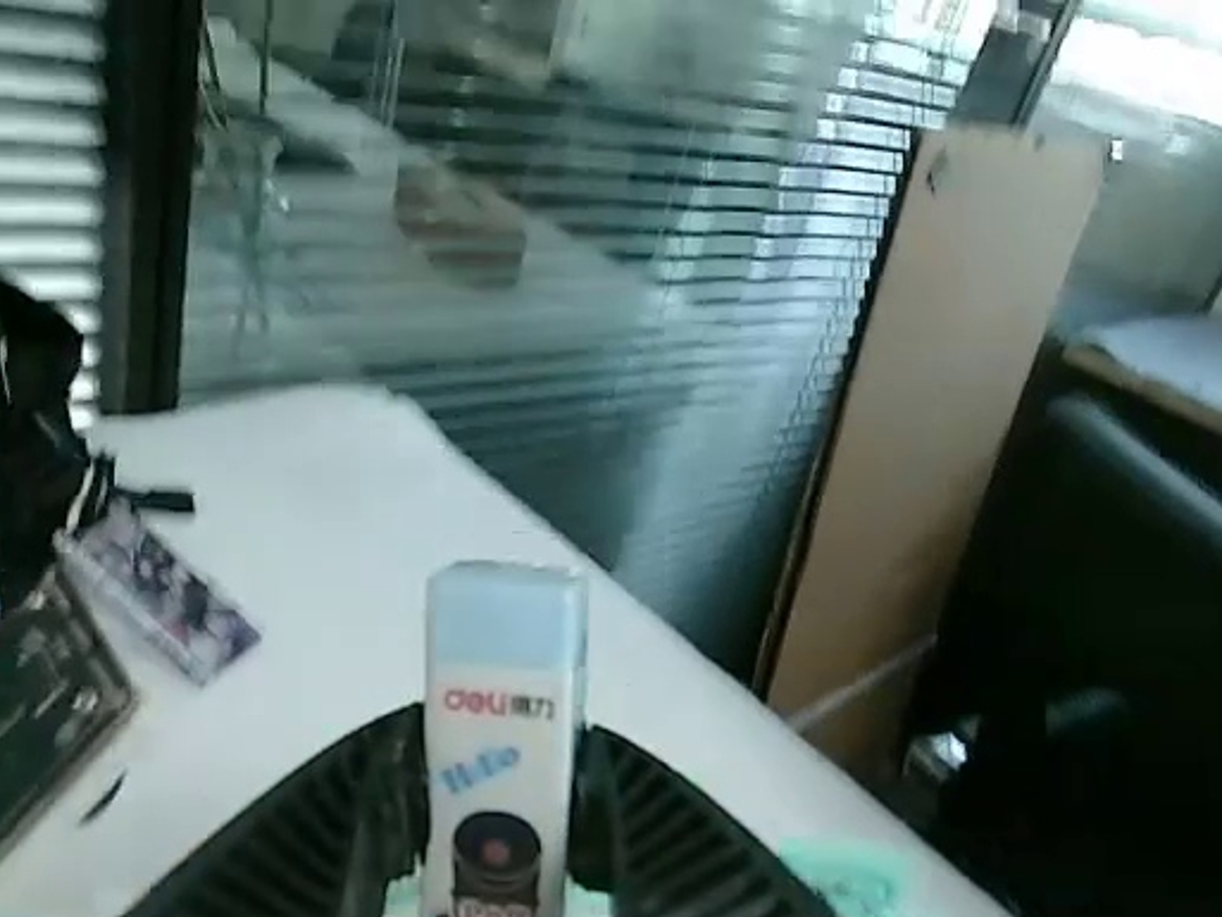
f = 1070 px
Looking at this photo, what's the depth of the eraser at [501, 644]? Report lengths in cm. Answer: 12.5 centimetres.
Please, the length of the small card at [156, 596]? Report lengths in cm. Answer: 9.4 centimetres.
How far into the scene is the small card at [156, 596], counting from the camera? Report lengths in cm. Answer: 52.1 centimetres.
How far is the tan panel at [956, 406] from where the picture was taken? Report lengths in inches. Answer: 47.8 inches.
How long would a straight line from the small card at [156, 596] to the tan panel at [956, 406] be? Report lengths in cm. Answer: 97.5 centimetres.
